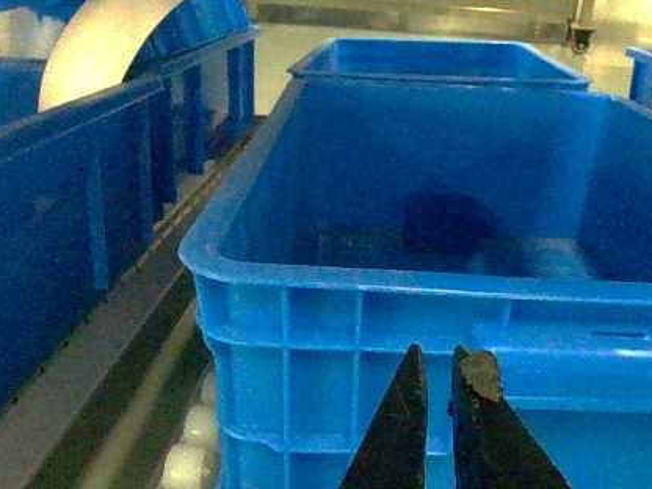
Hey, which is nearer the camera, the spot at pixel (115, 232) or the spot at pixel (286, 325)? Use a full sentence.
Between the spot at pixel (115, 232) and the spot at pixel (286, 325), the lens is nearest to the spot at pixel (286, 325).
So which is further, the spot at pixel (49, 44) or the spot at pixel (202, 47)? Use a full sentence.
Comparing the spot at pixel (49, 44) with the spot at pixel (202, 47), the object at greater depth is the spot at pixel (202, 47).
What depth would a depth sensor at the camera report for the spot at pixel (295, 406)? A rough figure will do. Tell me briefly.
The depth of the spot at pixel (295, 406) is 10 inches.
